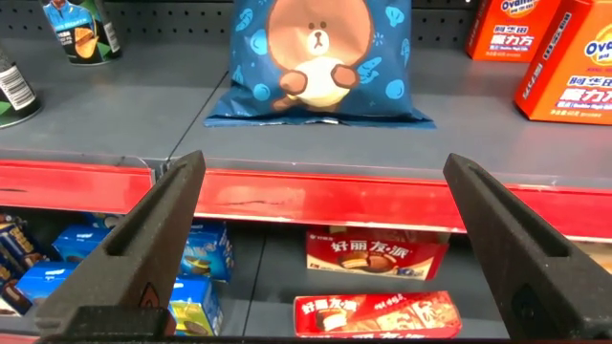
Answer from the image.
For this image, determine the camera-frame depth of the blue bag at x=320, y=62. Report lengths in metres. Maybe 0.261 m.
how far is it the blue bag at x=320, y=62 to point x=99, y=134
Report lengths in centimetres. Estimated: 21.1 cm.
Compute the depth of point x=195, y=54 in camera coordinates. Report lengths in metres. 0.449 m.
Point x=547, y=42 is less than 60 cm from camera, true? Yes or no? yes
